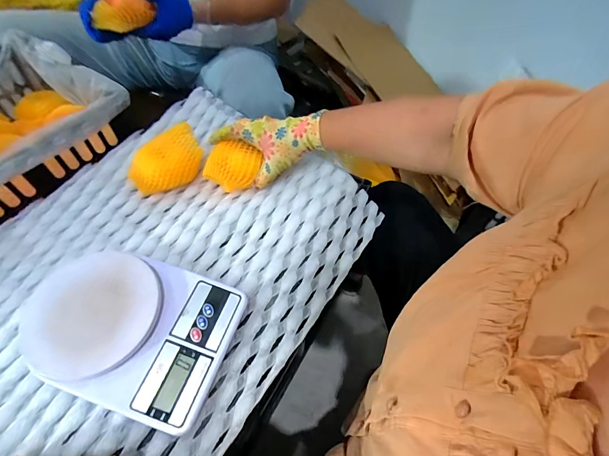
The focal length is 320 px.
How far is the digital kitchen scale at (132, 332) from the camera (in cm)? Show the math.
Endpoints: (30, 296), (216, 375)
Physical size ≈ 21.8 cm
Size in pixels = √((216 − 30)² + (375 − 296)²) = 202 px
Distance = focal length × physical size / size in pixels = 320 × 21.8 / 202 = 34.5 cm
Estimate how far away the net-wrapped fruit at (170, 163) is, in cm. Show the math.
Endpoints: (131, 181), (199, 143)
Physical size ≈ 11.4 cm
Size in pixels = √((199 − 131)² + (181 − 143)²) = 78 px
Distance = focal length × physical size / size in pixels = 320 × 11.4 / 78 = 46.8 cm
